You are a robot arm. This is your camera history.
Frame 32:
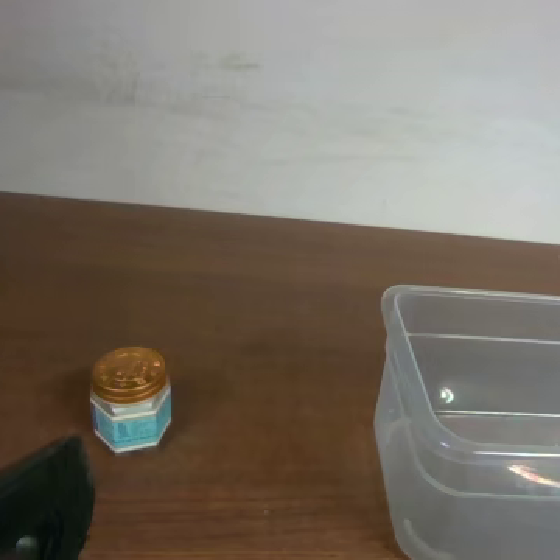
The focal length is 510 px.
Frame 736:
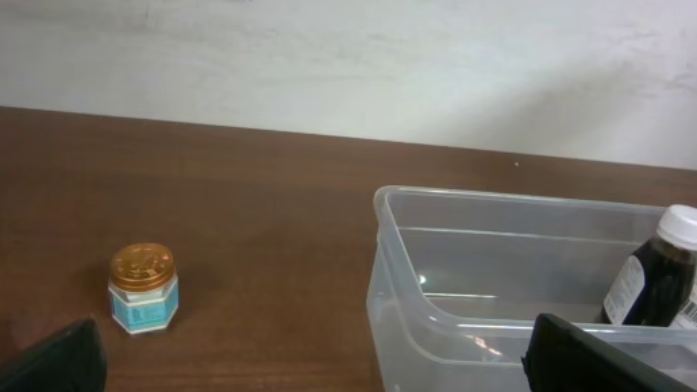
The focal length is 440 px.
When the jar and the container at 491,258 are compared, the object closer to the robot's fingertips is the jar.
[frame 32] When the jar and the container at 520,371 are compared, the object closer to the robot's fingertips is the jar.
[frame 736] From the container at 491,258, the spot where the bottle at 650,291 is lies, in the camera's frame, 4 in to the right, 1 in down and 1 in back.
